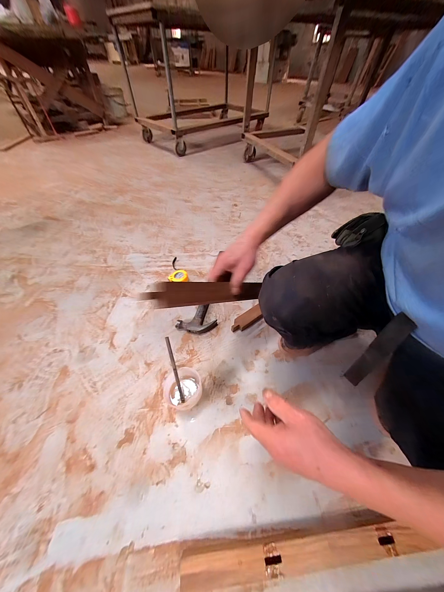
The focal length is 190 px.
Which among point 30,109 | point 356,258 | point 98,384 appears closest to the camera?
point 356,258

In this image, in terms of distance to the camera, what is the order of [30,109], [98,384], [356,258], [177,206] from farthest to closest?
1. [30,109]
2. [177,206]
3. [98,384]
4. [356,258]

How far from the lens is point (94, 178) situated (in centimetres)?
131.1

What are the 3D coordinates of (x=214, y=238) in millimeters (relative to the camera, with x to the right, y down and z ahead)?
(-37, -283, 965)

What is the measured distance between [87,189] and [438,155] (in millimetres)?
1615

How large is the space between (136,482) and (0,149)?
268.2cm

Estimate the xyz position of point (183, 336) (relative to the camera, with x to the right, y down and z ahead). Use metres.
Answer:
(-0.130, 0.137, 0.654)

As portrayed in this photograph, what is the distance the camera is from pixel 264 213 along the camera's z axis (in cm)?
115.3

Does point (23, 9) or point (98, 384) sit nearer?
point (98, 384)

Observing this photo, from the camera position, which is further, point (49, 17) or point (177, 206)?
point (49, 17)

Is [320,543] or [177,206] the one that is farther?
[177,206]

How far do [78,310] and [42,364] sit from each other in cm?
19.2

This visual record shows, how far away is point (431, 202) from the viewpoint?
19.5cm

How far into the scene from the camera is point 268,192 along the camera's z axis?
1.26 m

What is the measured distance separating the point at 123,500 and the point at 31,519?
0.18 m

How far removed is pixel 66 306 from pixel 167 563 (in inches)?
28.86

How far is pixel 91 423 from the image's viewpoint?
1.654 feet

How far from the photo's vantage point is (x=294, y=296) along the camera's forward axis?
11.36 inches

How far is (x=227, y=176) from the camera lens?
1.40 metres

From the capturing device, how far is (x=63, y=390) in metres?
0.55

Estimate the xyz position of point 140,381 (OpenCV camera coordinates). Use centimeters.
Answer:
(-23.8, 25.0, 56.6)

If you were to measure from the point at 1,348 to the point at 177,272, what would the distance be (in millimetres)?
605

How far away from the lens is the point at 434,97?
17.2 cm
